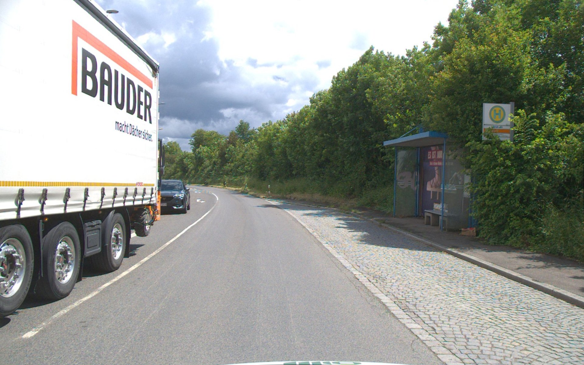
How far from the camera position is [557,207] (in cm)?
1180

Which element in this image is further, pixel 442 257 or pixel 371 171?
pixel 371 171

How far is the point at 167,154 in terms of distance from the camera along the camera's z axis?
12.3 m

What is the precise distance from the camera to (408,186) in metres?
19.4

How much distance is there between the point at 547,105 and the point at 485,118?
161 cm

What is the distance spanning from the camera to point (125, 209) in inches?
358

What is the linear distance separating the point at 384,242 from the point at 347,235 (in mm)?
1612

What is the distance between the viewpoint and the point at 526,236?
11.7m

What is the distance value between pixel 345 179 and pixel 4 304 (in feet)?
89.7

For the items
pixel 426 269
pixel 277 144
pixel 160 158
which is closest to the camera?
pixel 426 269

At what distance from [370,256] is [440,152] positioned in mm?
8652

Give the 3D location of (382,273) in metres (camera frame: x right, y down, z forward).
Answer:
(1.44, 1.51, 8.25)

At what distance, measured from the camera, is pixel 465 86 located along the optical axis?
13496 millimetres

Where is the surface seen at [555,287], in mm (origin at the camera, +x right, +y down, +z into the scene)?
(3883, 1538, 7362)

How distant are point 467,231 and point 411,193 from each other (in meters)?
5.64

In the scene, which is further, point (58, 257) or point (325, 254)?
point (325, 254)

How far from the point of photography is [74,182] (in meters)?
6.38

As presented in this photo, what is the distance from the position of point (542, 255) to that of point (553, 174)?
2.58 m

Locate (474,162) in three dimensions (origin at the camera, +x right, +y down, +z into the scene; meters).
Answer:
(4.94, -0.44, 13.62)

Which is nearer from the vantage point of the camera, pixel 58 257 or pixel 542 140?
pixel 58 257

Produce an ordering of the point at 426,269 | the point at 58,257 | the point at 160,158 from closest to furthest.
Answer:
the point at 58,257 < the point at 426,269 < the point at 160,158

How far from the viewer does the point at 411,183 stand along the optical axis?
19.4 m

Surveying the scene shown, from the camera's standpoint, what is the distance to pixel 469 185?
1295cm
